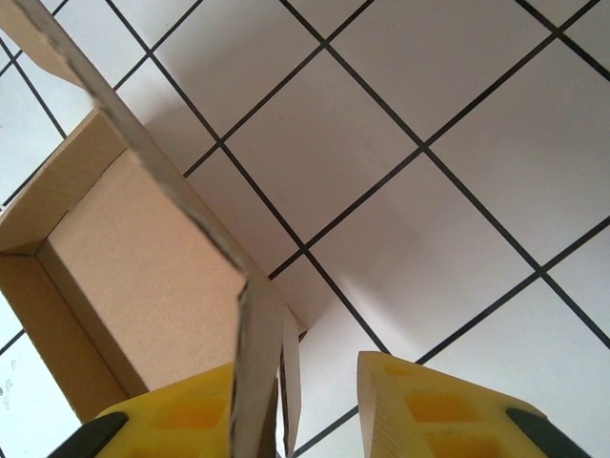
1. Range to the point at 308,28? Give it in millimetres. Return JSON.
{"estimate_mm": 262}
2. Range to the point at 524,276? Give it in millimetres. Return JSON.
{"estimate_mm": 217}
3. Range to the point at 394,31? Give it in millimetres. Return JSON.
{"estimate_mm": 246}
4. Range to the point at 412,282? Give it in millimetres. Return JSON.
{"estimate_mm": 232}
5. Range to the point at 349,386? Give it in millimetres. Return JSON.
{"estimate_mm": 238}
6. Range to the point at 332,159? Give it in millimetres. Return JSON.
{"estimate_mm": 251}
